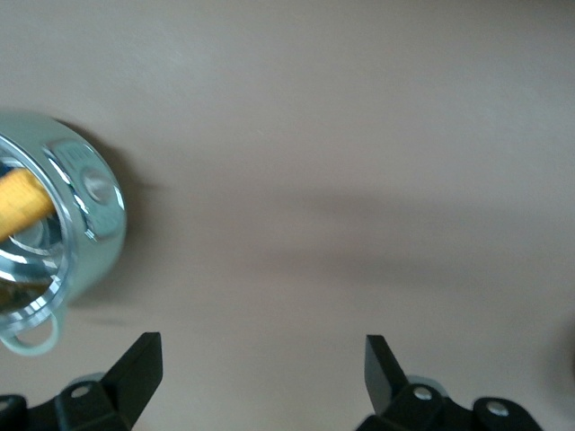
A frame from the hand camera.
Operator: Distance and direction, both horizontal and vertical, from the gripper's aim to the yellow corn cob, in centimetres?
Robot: left: 29.7 centimetres, up: 5.0 centimetres
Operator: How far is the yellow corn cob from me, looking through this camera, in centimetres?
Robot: 40.2 centimetres
